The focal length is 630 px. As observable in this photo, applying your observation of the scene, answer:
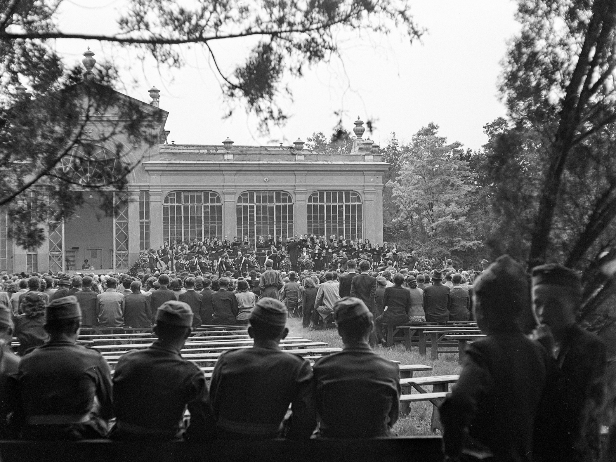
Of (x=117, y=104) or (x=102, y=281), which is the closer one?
(x=117, y=104)

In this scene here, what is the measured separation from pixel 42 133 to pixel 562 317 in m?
2.65

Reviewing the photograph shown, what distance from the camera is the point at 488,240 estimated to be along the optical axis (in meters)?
3.14

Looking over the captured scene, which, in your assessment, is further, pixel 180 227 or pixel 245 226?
pixel 245 226

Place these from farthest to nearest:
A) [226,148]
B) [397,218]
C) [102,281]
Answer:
[102,281]
[397,218]
[226,148]

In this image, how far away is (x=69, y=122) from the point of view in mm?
3189

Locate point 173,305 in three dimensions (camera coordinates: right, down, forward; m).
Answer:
(-0.64, 0.35, 2.99)

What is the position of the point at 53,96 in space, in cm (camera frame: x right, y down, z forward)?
(-128, -67, 318)

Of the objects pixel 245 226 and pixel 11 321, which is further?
pixel 245 226

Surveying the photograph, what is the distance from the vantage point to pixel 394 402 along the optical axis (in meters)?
3.05

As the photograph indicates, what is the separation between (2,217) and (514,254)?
2526 millimetres

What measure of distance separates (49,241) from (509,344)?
95.9 inches

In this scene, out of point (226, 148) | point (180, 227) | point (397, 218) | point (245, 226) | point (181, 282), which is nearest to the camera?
point (226, 148)

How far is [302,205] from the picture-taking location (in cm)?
1461

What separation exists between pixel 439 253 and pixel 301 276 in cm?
1341

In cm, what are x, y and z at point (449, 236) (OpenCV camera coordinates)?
(93, 3, 417)

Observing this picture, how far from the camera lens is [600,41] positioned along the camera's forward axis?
3025 millimetres

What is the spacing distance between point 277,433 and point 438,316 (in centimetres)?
763

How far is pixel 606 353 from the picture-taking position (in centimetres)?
287

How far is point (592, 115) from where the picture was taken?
3.04 meters

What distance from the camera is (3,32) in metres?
3.08

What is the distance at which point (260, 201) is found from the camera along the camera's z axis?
10439mm

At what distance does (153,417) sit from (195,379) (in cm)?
27
